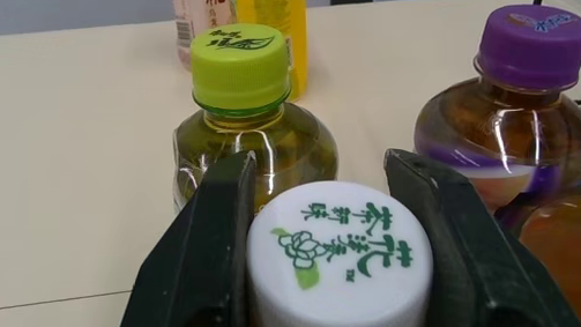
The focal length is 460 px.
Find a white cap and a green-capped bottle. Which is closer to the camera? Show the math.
White cap: pixel (340, 260), depth ≈ 7.0 cm
Green-capped bottle: pixel (239, 60), depth ≈ 12.5 cm
Comparison: 7.0 < 12.5
Answer: white cap
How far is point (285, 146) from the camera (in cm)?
14.3
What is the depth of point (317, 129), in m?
0.157
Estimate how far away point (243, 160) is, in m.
0.091
